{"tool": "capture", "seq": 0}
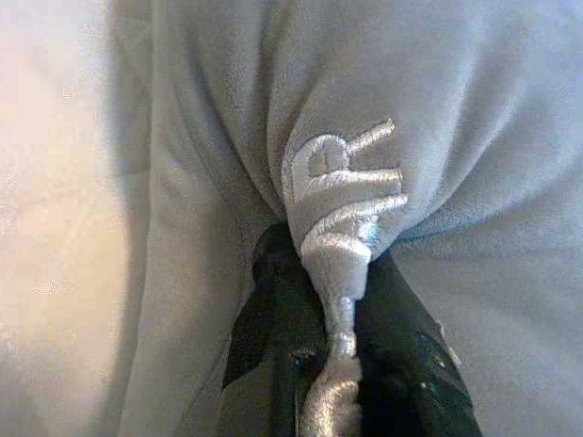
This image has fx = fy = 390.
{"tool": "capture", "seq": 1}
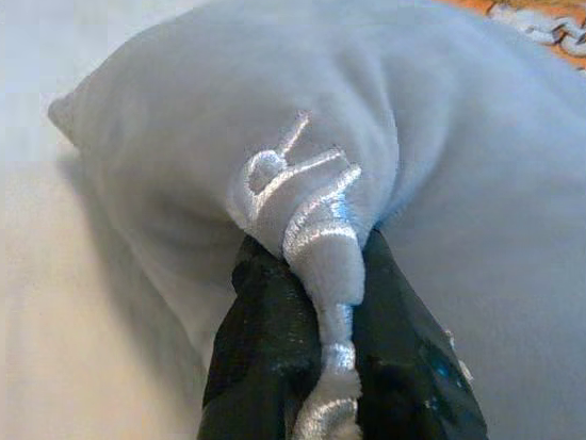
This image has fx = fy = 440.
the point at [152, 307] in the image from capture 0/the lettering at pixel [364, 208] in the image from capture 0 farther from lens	the point at [152, 307] in the image from capture 0
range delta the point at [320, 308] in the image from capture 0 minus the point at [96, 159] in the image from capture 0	-0.093 m
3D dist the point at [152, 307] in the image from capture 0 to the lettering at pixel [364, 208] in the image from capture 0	0.080 m
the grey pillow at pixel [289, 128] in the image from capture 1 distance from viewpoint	0.087 m
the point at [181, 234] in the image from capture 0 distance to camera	0.116 m
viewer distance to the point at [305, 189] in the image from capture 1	0.075 m
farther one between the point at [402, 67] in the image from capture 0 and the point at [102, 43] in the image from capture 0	the point at [102, 43] in the image from capture 0
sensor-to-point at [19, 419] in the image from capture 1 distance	0.206 m
